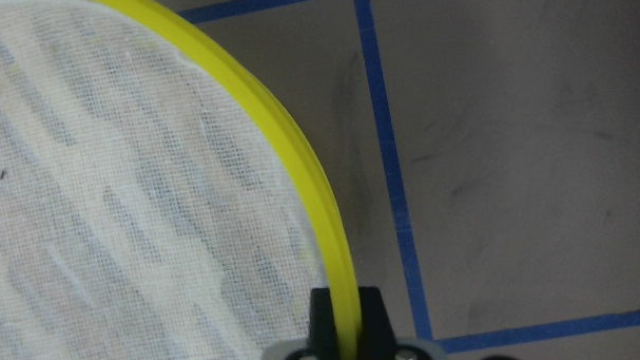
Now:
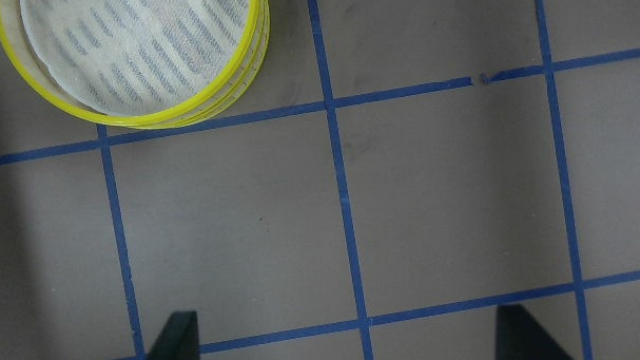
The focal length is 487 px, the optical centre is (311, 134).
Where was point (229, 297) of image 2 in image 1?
out of view
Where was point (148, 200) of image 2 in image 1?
out of view
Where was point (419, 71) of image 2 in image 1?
[582, 295]
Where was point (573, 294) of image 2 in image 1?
out of view
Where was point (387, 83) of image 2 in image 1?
[527, 316]
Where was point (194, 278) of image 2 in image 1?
out of view
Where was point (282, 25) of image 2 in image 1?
[344, 220]
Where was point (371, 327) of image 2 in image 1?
out of view
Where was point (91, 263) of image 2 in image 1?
out of view
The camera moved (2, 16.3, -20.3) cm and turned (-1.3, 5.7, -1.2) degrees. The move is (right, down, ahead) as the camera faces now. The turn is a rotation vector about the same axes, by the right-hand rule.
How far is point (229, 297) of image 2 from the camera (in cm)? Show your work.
In image 1: out of view, so can't triangulate
Depth by eye ~ 52.8 cm
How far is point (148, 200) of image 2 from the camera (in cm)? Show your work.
In image 1: out of view, so can't triangulate
Depth by eye ~ 52.3 cm
